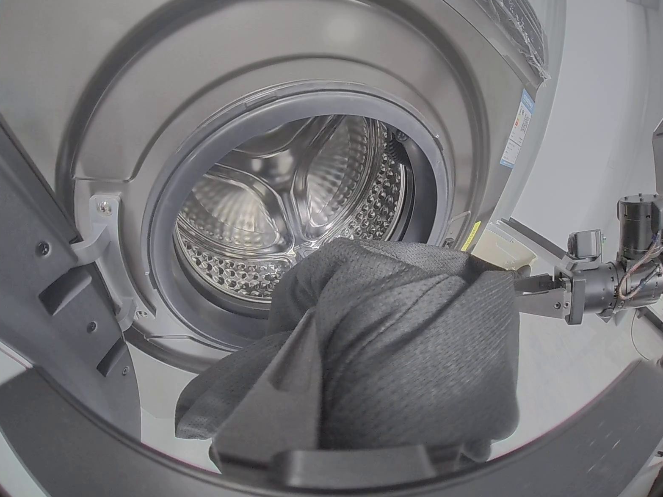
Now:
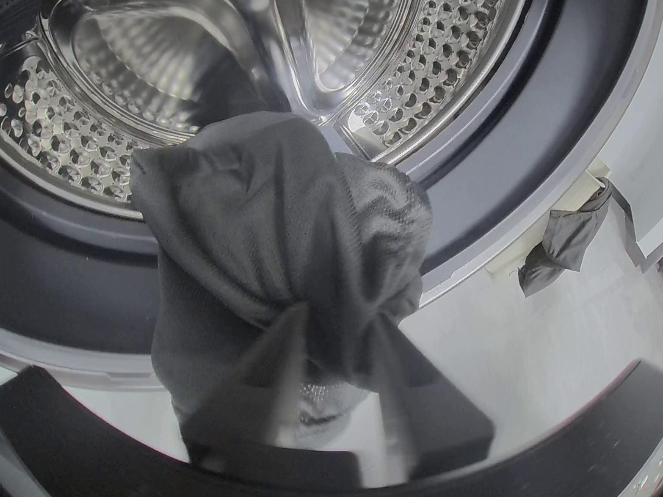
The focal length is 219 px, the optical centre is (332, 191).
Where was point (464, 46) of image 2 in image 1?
[391, 210]
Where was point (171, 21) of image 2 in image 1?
[229, 185]
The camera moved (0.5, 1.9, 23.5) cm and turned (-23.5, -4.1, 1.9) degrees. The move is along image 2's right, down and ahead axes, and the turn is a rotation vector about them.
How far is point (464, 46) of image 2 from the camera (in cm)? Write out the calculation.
In image 1: (391, 210)
Lens distortion: too large to triangulate
Depth by eye ≈ 20.6 cm
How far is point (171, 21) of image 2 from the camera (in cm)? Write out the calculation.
In image 1: (229, 185)
Lens distortion: too large to triangulate
Depth by eye ≈ 17.9 cm
